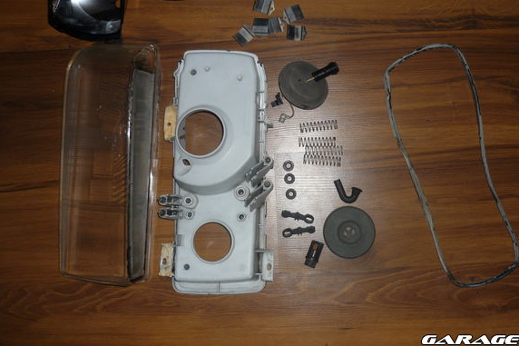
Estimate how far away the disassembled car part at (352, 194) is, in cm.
91.2
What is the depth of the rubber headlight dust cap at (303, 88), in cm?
91.5
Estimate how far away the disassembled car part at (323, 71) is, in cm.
91.7
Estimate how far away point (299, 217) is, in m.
0.94
